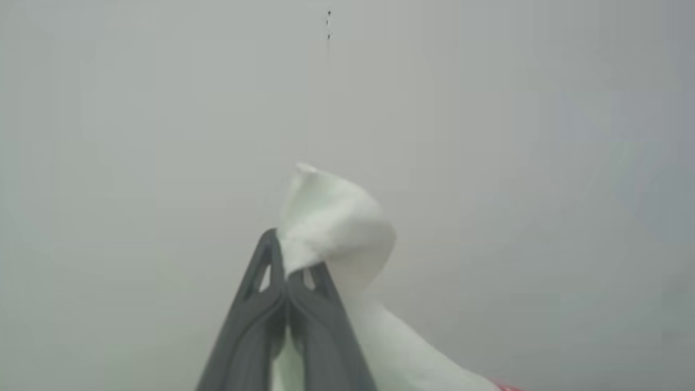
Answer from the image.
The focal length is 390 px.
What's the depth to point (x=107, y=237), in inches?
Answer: 17.6
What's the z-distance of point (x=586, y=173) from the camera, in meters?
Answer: 0.578
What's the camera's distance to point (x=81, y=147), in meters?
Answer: 0.422
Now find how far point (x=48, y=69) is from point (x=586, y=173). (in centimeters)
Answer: 70.3
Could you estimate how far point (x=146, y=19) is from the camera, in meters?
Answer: 0.413
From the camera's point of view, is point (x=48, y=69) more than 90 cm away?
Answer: no
